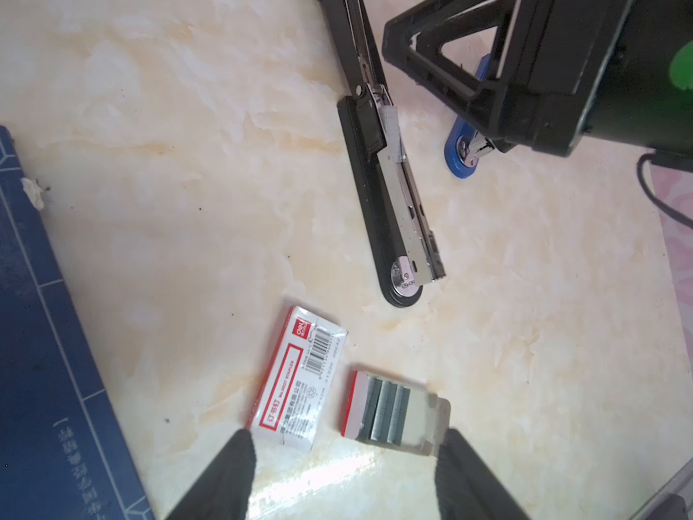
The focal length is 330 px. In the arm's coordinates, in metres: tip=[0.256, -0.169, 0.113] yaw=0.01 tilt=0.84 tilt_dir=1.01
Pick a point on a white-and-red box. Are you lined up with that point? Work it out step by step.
White-and-red box: at (309, 347)
Spot straight below the gripper: (243, 395)
Gap right in the picture ≈ 0.033 m
Gap up in the picture ≈ 0.024 m
Picture right, in the arm's axes = (cos(yaw), sin(yaw)) = (cos(0.01), sin(0.01)) = (1.000, 0.010)
Picture up, in the arm's axes = (-sin(yaw), cos(yaw)) = (-0.010, 1.000)
Move = gap right * picture right + gap up * picture up = 0.033 * (1.000, 0.010) + 0.024 * (-0.010, 1.000) = (0.033, 0.024) m
Target = tip + move = (0.256, -0.169) + (0.033, 0.024) = (0.289, -0.145) m
Length of the move = sqrt(0.033^2 + 0.024^2) = 0.041 m
Lined up (within 0.02 m)? 0.041 >= 0.02, so no
